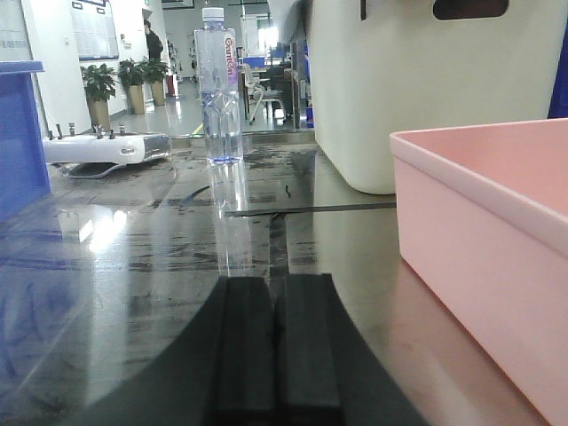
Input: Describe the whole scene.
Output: A dark, shiny tabletop holds a clear bottle, a white device and several open containers in pink, blue and white. The dark jaws of a gripper reach in from the bottom edge. Behind the table is a bright indoor space with potted plants and glass partitions.
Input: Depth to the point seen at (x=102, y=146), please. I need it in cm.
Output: 62.9 centimetres.
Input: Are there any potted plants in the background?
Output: Yes, there are.
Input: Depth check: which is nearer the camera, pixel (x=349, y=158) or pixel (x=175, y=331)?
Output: Pixel (x=175, y=331).
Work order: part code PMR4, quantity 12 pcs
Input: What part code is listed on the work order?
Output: The part code listed is PMR4.
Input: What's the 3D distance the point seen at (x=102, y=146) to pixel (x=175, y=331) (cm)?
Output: 42.6 centimetres.
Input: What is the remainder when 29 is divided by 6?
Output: It is 5.
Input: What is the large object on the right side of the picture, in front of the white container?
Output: It is a pink open-topped bin.
